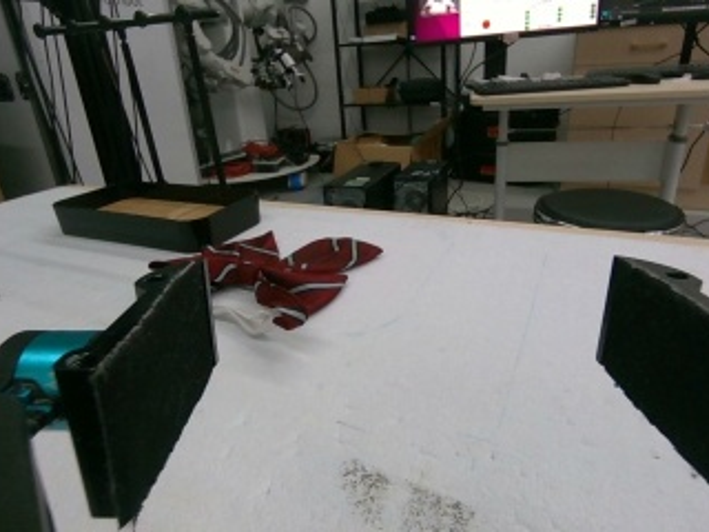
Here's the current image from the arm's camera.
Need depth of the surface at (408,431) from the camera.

About 201 mm from the camera.

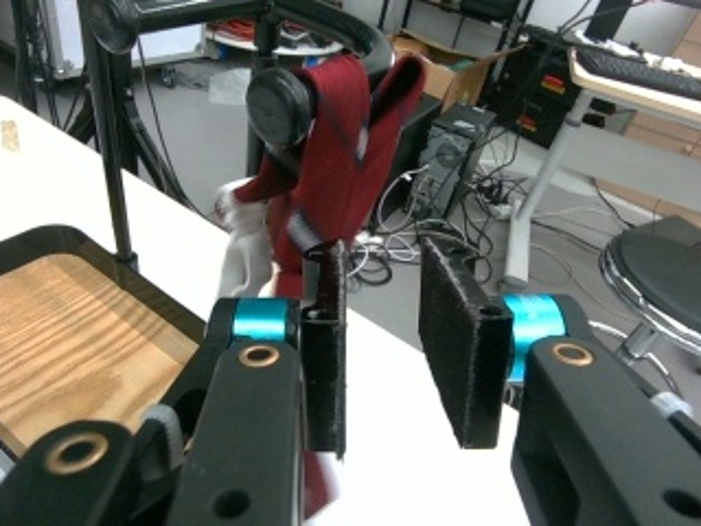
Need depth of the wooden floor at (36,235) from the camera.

About 263 mm from the camera.

